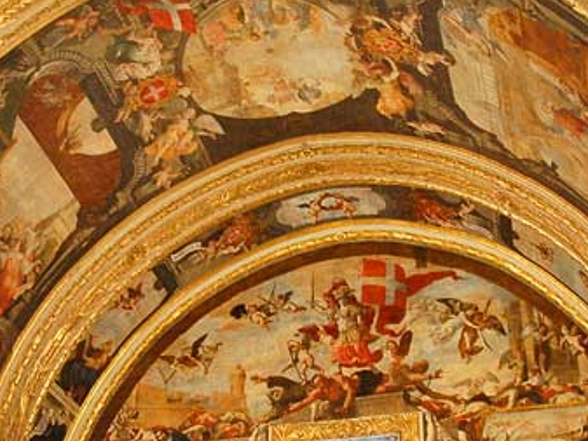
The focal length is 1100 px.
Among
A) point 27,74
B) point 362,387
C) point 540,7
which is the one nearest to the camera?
point 540,7

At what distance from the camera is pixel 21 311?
1591 cm

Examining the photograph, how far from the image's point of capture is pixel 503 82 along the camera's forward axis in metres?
13.8

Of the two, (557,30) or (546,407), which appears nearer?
(557,30)

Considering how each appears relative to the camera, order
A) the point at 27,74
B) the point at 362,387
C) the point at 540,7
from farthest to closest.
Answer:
the point at 362,387 → the point at 27,74 → the point at 540,7

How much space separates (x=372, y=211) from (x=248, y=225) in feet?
6.55

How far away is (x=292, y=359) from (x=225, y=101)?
4371 millimetres

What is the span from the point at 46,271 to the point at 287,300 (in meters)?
4.16

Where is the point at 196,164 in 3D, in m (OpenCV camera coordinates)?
(-1.49, -0.85, 16.75)

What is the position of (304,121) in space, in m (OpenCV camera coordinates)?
(0.14, -1.47, 16.43)

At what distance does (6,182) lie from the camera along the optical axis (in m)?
14.7

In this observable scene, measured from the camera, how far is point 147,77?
15.0 meters

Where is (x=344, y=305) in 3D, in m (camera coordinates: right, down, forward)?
(0.81, 1.39, 17.91)

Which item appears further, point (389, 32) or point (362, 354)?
point (362, 354)

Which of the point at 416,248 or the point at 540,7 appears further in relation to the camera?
the point at 416,248

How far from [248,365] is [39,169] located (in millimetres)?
4889

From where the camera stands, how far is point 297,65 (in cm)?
1541

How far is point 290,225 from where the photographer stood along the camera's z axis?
18.1 metres

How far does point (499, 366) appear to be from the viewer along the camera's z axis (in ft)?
55.1

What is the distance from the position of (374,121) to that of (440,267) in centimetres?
294

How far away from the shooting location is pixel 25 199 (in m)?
15.1

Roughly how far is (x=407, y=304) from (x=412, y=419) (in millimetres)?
2047

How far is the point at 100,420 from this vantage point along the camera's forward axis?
17.3 metres
